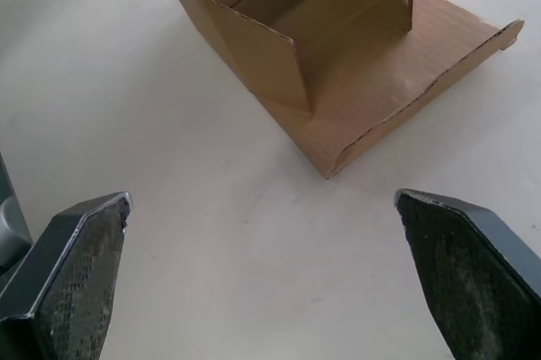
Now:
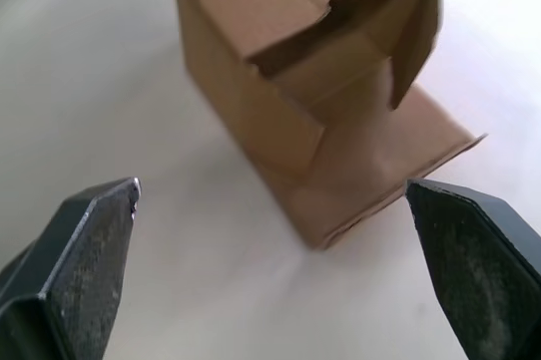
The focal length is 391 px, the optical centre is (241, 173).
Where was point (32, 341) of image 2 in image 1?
on the gripper
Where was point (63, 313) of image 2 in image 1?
on the gripper
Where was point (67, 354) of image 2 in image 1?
on the gripper
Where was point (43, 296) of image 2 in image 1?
on the gripper
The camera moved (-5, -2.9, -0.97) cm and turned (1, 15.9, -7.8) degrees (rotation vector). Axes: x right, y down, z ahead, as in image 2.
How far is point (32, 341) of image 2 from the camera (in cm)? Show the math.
Match in image 1: it moves with the camera, so can't triangulate
Estimated depth ≈ 5.8 cm
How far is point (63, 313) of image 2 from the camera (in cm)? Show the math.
Match in image 1: it moves with the camera, so can't triangulate
Estimated depth ≈ 6.0 cm
